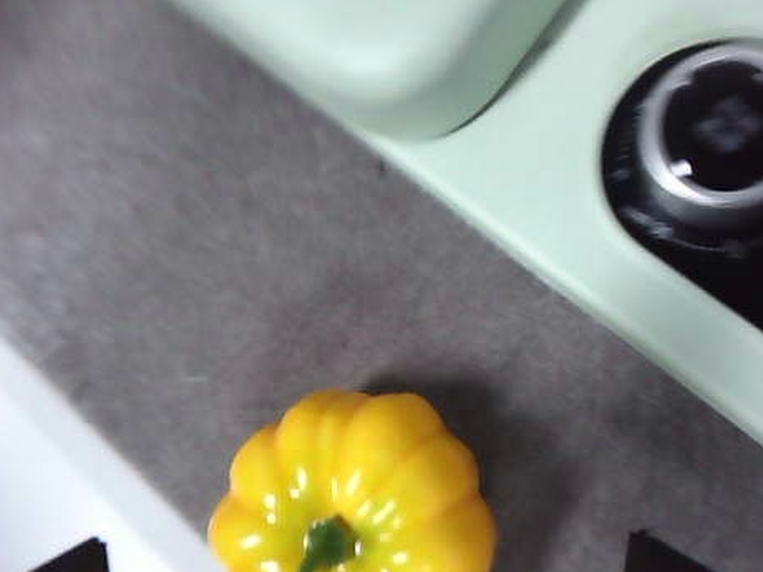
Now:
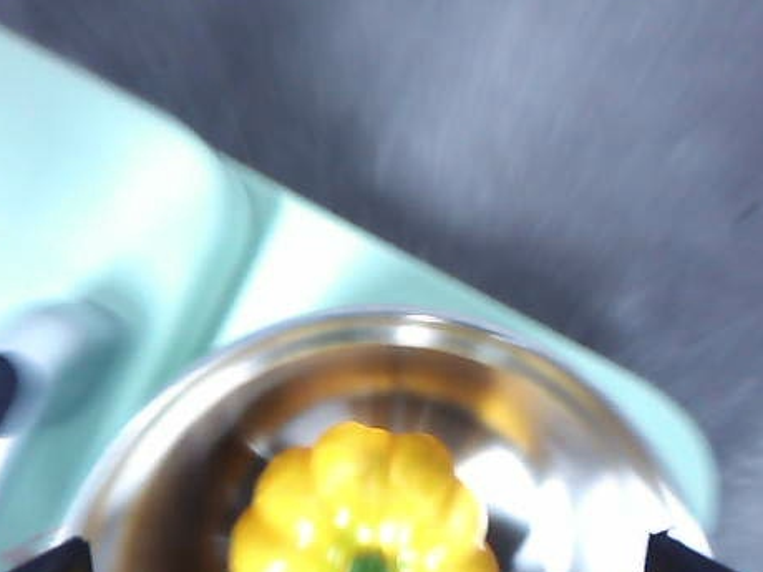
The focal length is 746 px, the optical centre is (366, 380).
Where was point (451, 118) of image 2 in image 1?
out of view
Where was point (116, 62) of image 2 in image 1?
out of view
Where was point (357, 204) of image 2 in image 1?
out of view
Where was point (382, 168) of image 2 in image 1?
out of view
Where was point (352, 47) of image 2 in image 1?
out of view
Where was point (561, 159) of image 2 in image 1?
out of view
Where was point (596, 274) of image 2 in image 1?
out of view
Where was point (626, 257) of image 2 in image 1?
out of view
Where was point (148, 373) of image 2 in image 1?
out of view
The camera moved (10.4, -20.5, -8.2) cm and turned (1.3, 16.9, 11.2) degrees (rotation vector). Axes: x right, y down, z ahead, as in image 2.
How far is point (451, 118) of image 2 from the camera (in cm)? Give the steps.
In image 1: out of view, so can't triangulate
Estimated depth: about 30.9 cm
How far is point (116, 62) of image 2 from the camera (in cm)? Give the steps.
In image 1: out of view, so can't triangulate
Estimated depth: about 31.4 cm
